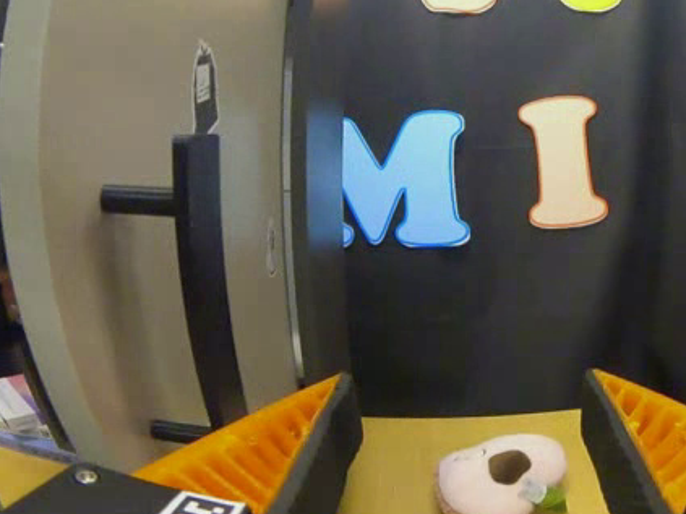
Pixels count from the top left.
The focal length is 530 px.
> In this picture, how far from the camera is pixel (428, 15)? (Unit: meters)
Pixel (428, 15) sits about 0.971 meters away.
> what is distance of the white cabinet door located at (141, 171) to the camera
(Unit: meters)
0.173 meters or so.
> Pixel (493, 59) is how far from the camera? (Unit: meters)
Approximately 0.955 meters.
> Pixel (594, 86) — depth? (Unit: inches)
35.8 inches from the camera.
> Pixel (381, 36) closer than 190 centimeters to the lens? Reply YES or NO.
YES
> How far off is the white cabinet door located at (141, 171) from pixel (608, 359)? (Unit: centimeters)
About 101.4 centimeters apart.
